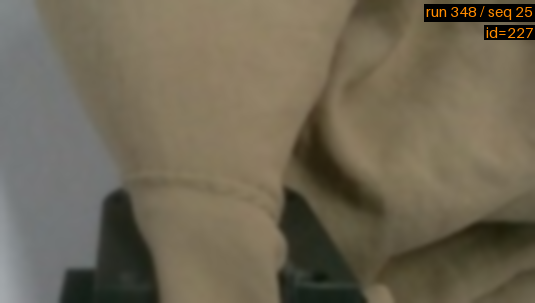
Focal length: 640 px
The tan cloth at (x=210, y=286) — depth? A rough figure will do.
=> Depth: 3 inches.
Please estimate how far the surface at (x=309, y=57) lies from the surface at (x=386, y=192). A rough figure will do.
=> My estimate is 1 inch.
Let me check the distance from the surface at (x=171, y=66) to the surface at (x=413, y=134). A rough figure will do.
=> Somewhere around 2 inches.
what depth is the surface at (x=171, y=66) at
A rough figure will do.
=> 3 inches, roughly.
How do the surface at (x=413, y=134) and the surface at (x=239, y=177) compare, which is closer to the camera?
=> I'd say the surface at (x=239, y=177).
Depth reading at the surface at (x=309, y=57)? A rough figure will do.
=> About 4 inches from the camera.
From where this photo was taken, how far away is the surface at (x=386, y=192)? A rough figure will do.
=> Somewhere near 4 inches.
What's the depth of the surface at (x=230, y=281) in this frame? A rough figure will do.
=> The camera is 3 inches from the surface at (x=230, y=281).
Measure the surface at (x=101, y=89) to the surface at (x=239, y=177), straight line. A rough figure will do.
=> Close to 1 inch.
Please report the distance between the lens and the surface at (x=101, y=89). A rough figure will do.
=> 3 inches from the camera.
